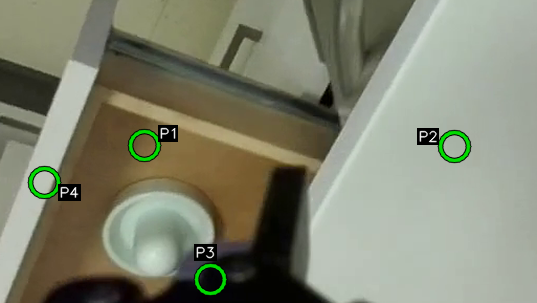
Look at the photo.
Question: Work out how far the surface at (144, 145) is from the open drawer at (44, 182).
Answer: approx. 14.8 centimetres

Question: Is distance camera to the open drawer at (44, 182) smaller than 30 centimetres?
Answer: no

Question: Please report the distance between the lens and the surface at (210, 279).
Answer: approx. 11.6 centimetres

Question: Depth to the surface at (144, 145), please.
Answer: approx. 72.1 centimetres

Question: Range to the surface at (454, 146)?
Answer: approx. 55.0 centimetres

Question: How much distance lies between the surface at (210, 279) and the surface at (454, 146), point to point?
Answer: approx. 45.8 centimetres

